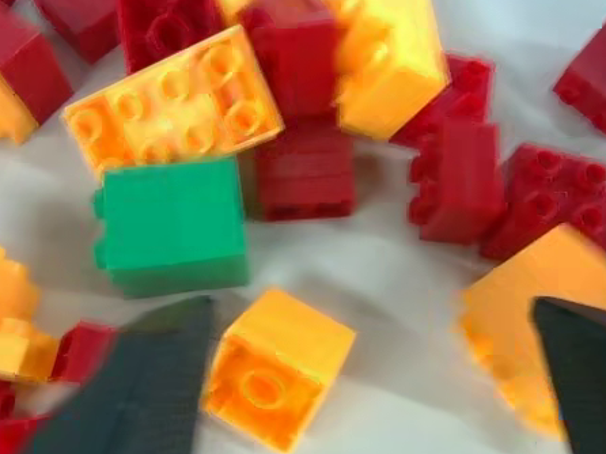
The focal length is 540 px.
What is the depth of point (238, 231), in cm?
13.9
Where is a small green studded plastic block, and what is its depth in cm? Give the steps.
Position in the image: (174, 226)
Edge pixels: (99, 237), (244, 220)
Span in the image = sqrt((244 - 99)^2 + (237 - 220)^2) = 146 px
Physical span ≈ 3.7 cm
Depth = focal length * physical span / span in the image = 540 * 3.7 / 146 = 13.7 cm
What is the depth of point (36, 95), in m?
0.167
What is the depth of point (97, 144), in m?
0.150
